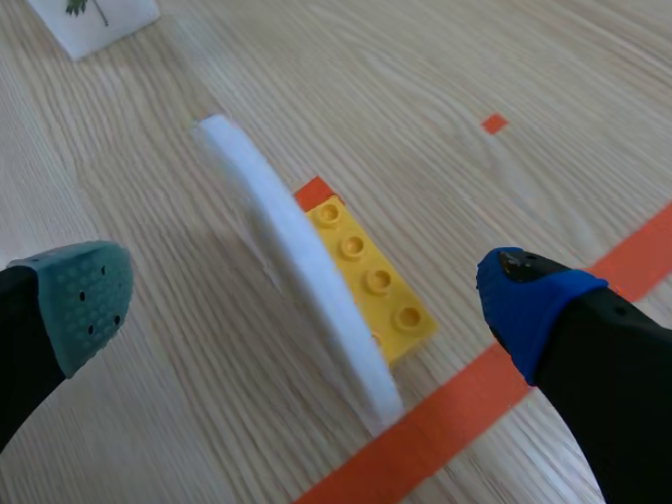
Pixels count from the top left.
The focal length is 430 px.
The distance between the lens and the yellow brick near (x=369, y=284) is 143 millimeters.
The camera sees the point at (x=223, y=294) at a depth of 174 millimeters.
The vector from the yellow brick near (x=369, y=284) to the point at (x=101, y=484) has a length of 118 millimeters.
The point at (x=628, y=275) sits 157 millimeters from the camera.
